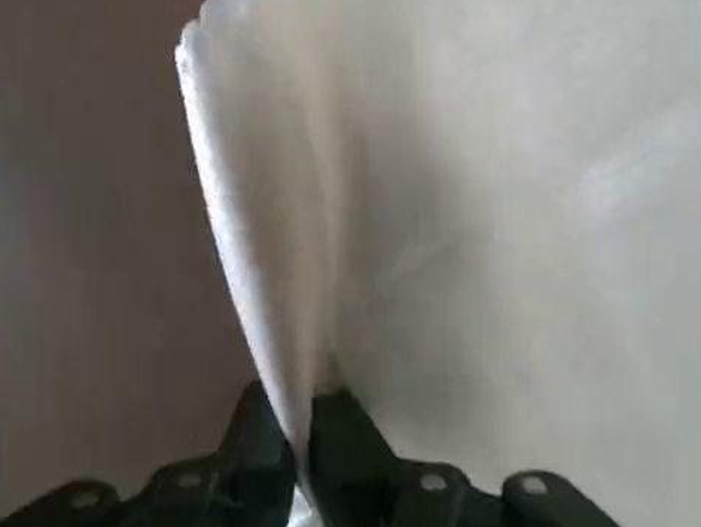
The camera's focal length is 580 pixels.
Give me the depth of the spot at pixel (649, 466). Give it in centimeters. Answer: 17
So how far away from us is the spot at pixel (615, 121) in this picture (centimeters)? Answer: 15
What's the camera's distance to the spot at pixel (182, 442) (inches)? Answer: 7
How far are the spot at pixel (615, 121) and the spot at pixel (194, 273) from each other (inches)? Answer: 5
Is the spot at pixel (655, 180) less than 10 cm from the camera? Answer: no
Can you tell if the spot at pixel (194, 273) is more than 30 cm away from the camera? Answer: no
